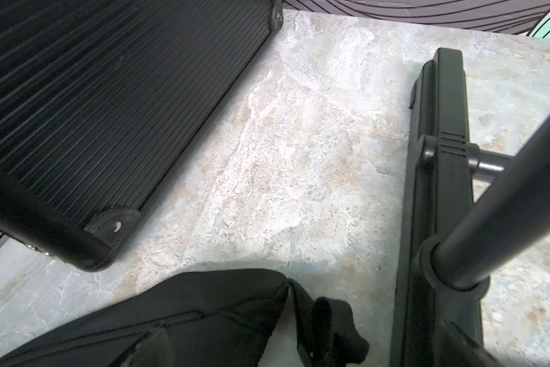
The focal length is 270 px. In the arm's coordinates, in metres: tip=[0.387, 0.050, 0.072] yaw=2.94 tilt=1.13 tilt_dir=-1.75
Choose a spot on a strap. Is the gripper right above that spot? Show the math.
Strap: pixel (332, 346)
Going straight down, the gripper lands at: (306, 351)
Gap right in the picture: about 0.012 m
Gap up in the picture: about 0.000 m
Picture right, in the arm's axes = (cos(yaw), sin(yaw)) = (cos(2.94), sin(2.94)) = (-0.980, 0.200)
Picture up, in the arm's axes = (-sin(yaw), cos(yaw)) = (-0.200, -0.980)
Move = gap right * picture right + gap up * picture up = 0.012 * (-0.980, 0.200) + 0.000 * (-0.200, -0.980) = (-0.012, 0.002) m
New position = tip + move = (0.387, 0.050) + (-0.012, 0.002) = (0.375, 0.052) m
Distance to move = sqrt((-0.012)^2 + 0.002^2) = 0.012 m
Lined up (within 0.02 m)? 0.012 < 0.02, so yes
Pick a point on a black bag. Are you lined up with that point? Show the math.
Black bag: pixel (168, 351)
Going straight down, the gripper lands at: (306, 351)
Gap right in the picture: about -0.046 m
Gap up in the picture: about -0.006 m
Picture right, in the arm's axes = (cos(yaw), sin(yaw)) = (cos(2.94), sin(2.94)) = (-0.980, 0.200)
Picture up, in the arm's axes = (-sin(yaw), cos(yaw)) = (-0.200, -0.980)
Move = gap right * picture right + gap up * picture up = -0.046 * (-0.980, 0.200) + (-0.006) * (-0.200, -0.980) = (0.046, -0.003) m
New position = tip + move = (0.387, 0.050) + (0.046, -0.003) = (0.433, 0.047) m
Distance to move = sqrt(0.046^2 + (-0.003)^2) = 0.046 m
Lined up (within 0.02 m)? 0.046 >= 0.02, so no
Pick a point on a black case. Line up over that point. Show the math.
Black case: pixel (91, 37)
Going straight down, the gripper lands at: (306, 351)
Gap right in the picture: about -0.094 m
Gap up in the picture: about 0.104 m
Picture right, in the arm's axes = (cos(yaw), sin(yaw)) = (cos(2.94), sin(2.94)) = (-0.980, 0.200)
Picture up, in the arm's axes = (-sin(yaw), cos(yaw)) = (-0.200, -0.980)
Move = gap right * picture right + gap up * picture up = -0.094 * (-0.980, 0.200) + 0.104 * (-0.200, -0.980) = (0.071, -0.121) m
New position = tip + move = (0.387, 0.050) + (0.071, -0.121) = (0.458, -0.071) m
Distance to move = sqrt(0.071^2 + (-0.121)^2) = 0.140 m
Lined up before the move (within 0.02 m)? 0.140 >= 0.02, so no
